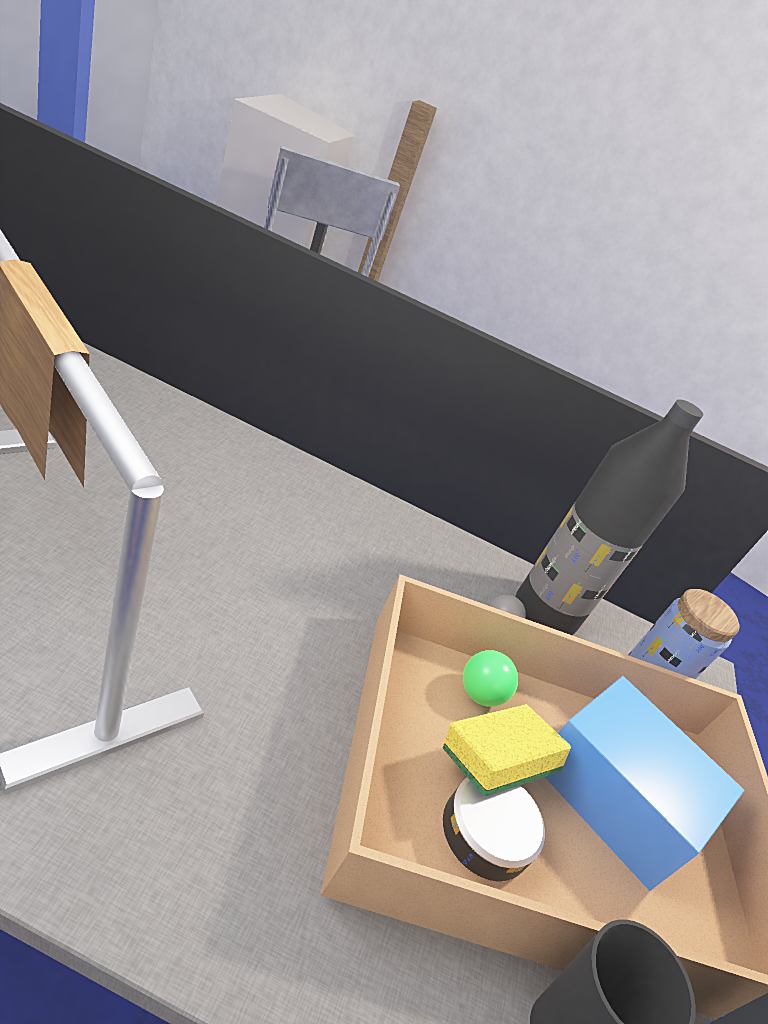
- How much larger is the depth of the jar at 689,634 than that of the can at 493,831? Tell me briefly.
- By about 15.1 cm.
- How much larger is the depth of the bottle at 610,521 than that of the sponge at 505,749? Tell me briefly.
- By about 13.4 cm.
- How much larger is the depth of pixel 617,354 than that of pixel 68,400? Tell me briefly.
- By about 232.2 cm.
